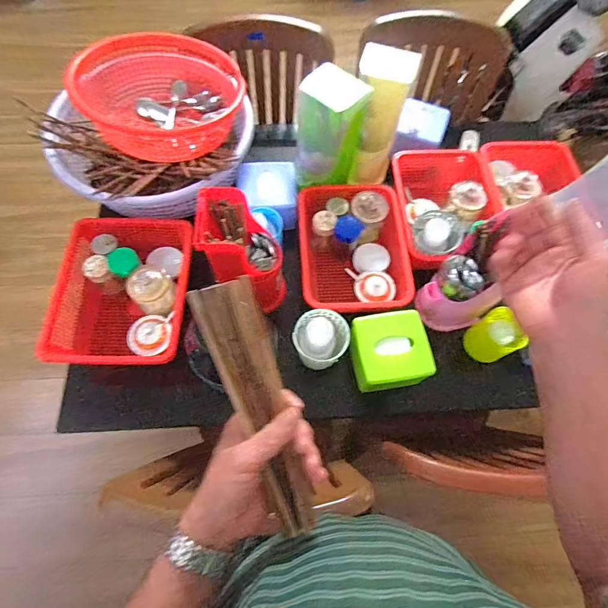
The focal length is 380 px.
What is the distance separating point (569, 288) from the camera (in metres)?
0.337

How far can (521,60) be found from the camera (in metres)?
1.175

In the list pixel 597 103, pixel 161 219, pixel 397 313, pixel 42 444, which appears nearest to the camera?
pixel 397 313

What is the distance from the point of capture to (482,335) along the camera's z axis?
0.753 m

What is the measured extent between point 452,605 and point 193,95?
100.1 centimetres

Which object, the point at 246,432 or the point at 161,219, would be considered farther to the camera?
the point at 161,219

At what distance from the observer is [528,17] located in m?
1.088

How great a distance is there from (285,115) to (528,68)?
817mm

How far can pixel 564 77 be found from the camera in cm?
122.8

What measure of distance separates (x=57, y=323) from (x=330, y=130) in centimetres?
64.6

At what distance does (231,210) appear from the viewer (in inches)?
24.44

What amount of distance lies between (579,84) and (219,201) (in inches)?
60.98

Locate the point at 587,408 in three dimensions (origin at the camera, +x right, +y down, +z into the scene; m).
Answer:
(0.263, 0.097, 0.347)

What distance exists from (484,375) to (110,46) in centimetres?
111.1

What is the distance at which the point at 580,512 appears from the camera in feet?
1.147

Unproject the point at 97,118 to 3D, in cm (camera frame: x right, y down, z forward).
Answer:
(-40.0, -36.0, 72.7)

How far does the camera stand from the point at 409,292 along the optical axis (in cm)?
75.4

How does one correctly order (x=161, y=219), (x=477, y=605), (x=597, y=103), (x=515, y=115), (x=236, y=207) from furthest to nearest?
(x=597, y=103) → (x=515, y=115) → (x=161, y=219) → (x=236, y=207) → (x=477, y=605)

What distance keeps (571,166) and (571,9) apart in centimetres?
53.4

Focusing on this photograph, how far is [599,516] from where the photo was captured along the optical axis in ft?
1.122

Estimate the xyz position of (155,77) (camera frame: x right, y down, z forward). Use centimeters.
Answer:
(-33.5, -51.2, 84.8)

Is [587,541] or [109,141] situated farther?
[109,141]
